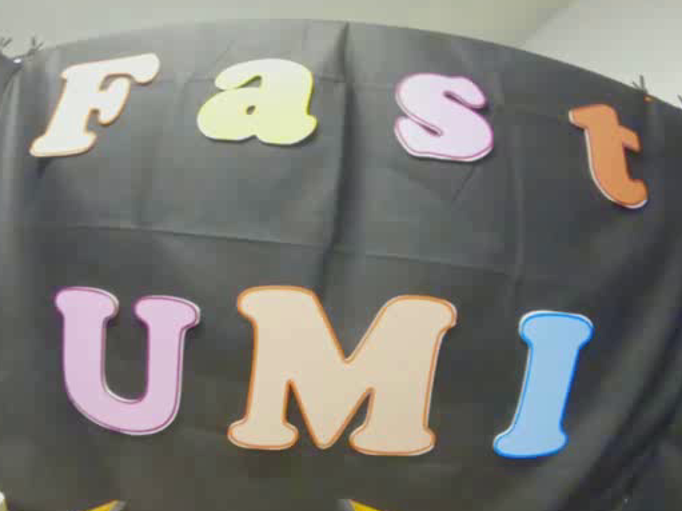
Depth order question: does pixel (433, 331) come after pixel (390, 62) going away from the camera? Reply YES or NO.
NO
Let me know the depth of pixel (543, 388). (Unit: centimeters) Just the number.
72.9
Need depth of pixel (94, 143) from the camera. (Unit: centimeters) Just the number.
82.5
Find the depth of pixel (134, 224). (Unit: centimeters) Just the number.
77.5
How far away does pixel (343, 299) sit from the point where this was shot (centimeters)? Just the number.
74.0
Work out how far pixel (94, 143) is from pixel (433, 331). (Unit: centimeters) Just the number.
81.7
What distance separates pixel (390, 62) from pixel (543, 388) (centimeters)? Just the number.
81.4
